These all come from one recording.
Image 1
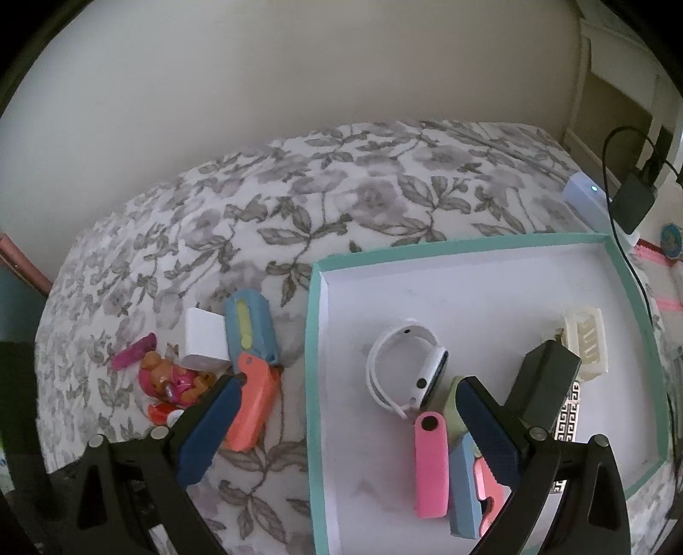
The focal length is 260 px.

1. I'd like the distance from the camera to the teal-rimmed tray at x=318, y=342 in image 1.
17.4 cm
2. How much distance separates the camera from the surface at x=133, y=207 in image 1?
40.7 cm
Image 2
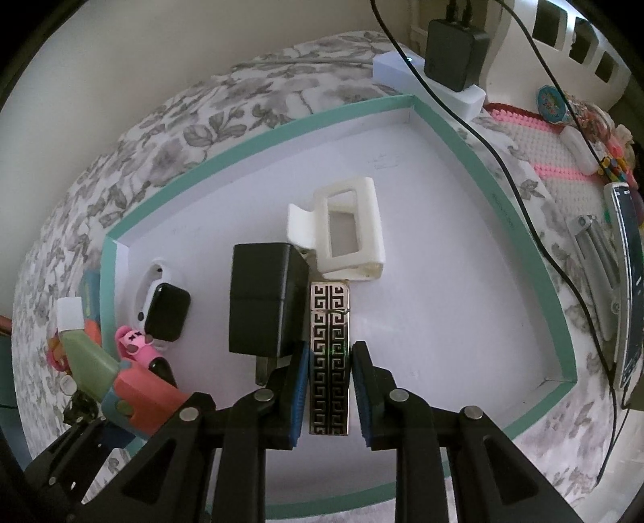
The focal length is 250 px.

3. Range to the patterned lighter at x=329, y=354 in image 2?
11.6 cm
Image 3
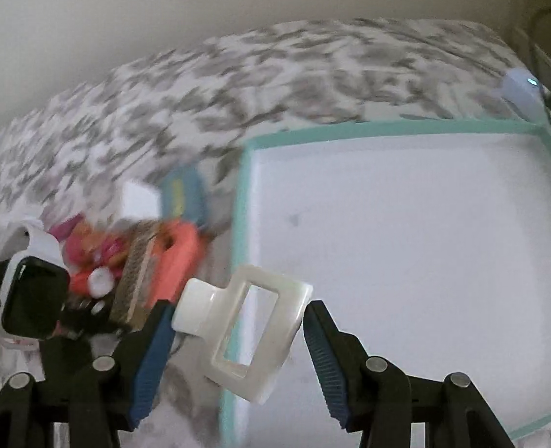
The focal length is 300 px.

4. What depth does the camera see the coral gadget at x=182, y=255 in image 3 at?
20.7 cm
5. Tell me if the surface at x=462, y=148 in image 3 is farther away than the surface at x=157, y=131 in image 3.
No
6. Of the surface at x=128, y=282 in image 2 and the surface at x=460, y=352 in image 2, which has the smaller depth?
The surface at x=460, y=352 in image 2
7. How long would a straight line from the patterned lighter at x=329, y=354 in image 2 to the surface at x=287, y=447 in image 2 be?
5.6 cm
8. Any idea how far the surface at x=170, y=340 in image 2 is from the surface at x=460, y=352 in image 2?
17.9 cm
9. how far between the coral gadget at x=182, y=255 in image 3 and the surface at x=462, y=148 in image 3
25.1 cm
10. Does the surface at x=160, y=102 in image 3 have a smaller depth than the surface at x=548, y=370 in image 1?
No
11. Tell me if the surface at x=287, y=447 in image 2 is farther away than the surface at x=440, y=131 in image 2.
No
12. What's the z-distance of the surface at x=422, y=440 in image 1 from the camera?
10.7 cm
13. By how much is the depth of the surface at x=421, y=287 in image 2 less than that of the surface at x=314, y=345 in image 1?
3.4 cm
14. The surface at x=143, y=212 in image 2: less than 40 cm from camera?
Yes
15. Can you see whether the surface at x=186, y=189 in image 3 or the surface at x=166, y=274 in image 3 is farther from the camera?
The surface at x=186, y=189 in image 3
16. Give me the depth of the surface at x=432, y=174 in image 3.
21.9 cm
